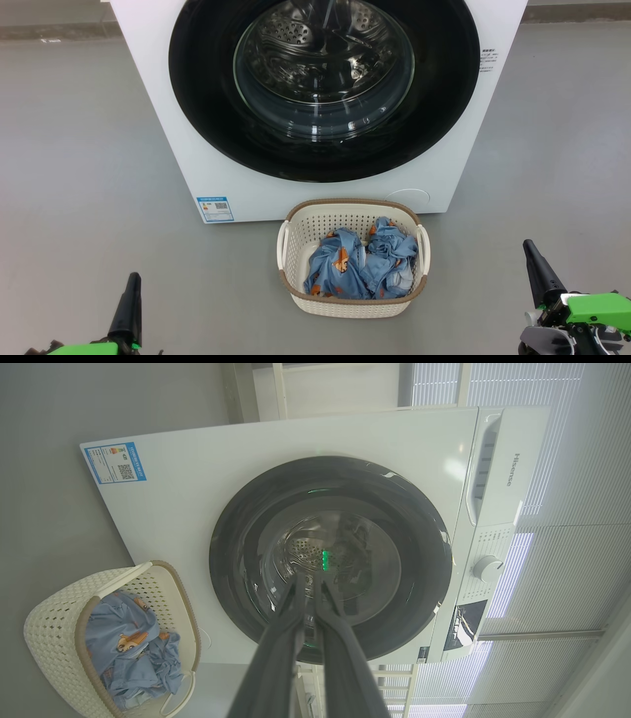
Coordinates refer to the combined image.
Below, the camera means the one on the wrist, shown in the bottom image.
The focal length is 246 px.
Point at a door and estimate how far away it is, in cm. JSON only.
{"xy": [236, 559], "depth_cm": 46.6}
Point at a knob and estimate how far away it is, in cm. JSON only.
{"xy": [487, 567], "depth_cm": 45.4}
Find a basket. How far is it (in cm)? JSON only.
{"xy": [49, 623], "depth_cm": 31.9}
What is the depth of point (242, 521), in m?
0.42
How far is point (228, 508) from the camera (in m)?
0.41
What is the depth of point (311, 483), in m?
0.38
